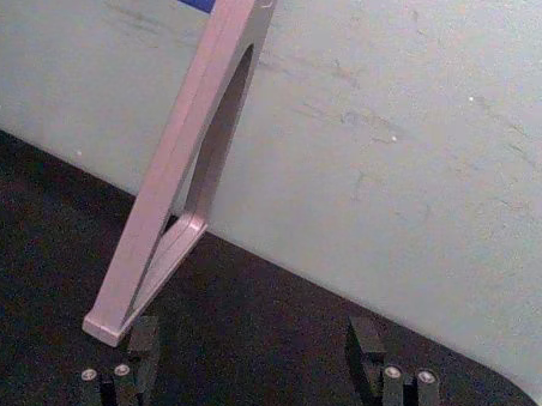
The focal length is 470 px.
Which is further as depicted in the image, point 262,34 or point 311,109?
point 311,109

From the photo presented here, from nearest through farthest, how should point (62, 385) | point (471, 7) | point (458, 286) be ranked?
point (62, 385) → point (471, 7) → point (458, 286)

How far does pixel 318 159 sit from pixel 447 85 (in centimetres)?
11.6

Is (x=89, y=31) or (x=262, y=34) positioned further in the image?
(x=89, y=31)

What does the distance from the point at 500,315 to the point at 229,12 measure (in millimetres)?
350

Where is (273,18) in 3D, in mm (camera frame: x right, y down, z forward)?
(2, -147, 371)

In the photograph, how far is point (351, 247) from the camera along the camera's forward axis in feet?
1.419

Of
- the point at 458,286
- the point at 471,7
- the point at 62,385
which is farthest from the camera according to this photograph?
the point at 458,286

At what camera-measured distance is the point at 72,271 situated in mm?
335

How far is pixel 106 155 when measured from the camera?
17.76 inches

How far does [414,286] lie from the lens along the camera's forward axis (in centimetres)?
43.5

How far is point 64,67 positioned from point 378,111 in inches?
11.35

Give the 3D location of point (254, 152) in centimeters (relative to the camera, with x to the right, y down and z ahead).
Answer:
(-1.5, -4.5, 41.6)

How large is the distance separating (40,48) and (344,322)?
0.373 meters

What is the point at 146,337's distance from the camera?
150 millimetres

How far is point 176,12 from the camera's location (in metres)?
0.387

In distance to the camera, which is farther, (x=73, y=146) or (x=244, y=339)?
(x=73, y=146)

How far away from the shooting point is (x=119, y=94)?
42.4 centimetres

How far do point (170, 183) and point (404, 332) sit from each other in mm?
273

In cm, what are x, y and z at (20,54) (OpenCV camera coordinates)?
(-24.0, -14.3, 42.7)

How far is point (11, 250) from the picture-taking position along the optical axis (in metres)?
0.327

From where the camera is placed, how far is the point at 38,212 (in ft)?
1.226

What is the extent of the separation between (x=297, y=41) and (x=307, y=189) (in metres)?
0.127
